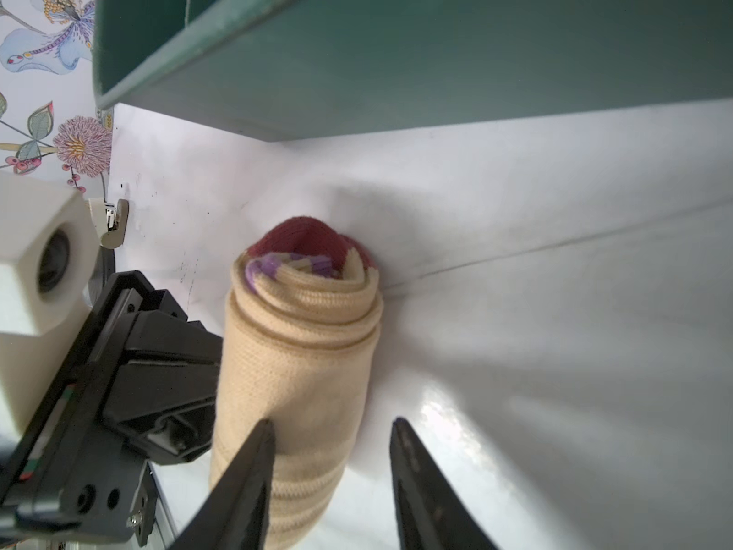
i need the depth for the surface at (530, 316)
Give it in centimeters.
10 cm

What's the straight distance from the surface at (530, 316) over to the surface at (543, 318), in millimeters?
3 mm

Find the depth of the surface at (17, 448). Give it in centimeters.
10 cm

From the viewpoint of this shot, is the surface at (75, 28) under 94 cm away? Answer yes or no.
yes

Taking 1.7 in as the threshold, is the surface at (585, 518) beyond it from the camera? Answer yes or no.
yes

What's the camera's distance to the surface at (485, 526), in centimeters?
11 cm

